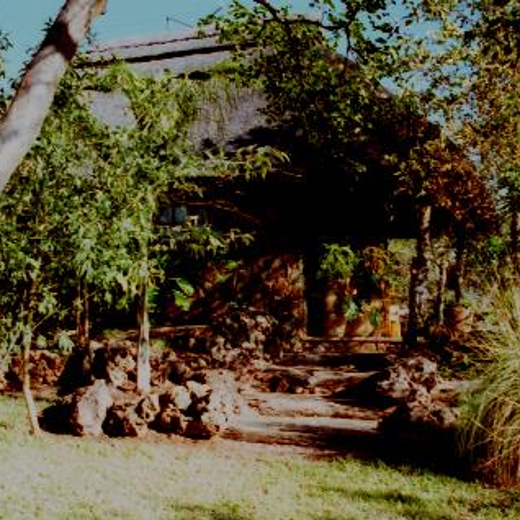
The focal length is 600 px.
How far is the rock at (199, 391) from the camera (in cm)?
766.8
